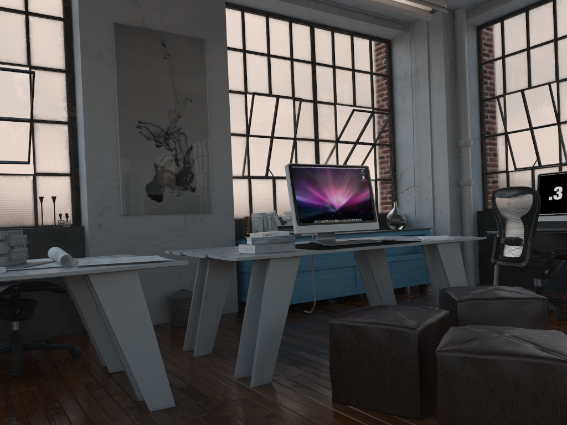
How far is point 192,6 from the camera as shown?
459 centimetres

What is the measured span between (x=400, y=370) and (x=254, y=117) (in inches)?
144

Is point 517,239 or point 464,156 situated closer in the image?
point 517,239

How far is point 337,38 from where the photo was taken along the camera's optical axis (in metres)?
5.94

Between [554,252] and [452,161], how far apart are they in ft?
6.69

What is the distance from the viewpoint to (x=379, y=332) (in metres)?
2.17

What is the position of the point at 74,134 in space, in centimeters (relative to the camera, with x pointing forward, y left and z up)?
(428, 182, 80)

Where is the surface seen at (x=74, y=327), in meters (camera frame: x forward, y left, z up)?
(4.14, 1.76, -0.85)

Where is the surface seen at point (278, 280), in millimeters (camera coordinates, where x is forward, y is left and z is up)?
(2704, 26, -298)

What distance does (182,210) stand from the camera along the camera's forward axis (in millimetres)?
4486

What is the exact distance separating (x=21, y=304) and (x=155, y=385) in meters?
1.36

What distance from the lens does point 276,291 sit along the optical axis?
269cm

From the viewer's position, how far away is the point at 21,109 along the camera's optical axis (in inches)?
158

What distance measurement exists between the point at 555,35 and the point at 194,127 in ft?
13.1

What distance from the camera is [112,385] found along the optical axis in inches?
106

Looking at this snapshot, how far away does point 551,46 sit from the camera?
17.5 feet

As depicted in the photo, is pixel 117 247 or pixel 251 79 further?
pixel 251 79

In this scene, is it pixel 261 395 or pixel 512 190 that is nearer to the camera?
pixel 261 395

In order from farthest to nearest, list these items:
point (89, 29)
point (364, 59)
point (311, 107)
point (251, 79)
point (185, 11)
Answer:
point (364, 59), point (311, 107), point (251, 79), point (185, 11), point (89, 29)

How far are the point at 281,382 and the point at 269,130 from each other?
3313 mm

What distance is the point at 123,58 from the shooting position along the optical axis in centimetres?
421

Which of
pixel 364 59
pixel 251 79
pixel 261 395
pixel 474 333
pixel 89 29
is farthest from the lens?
pixel 364 59

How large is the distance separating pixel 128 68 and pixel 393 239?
8.84 feet
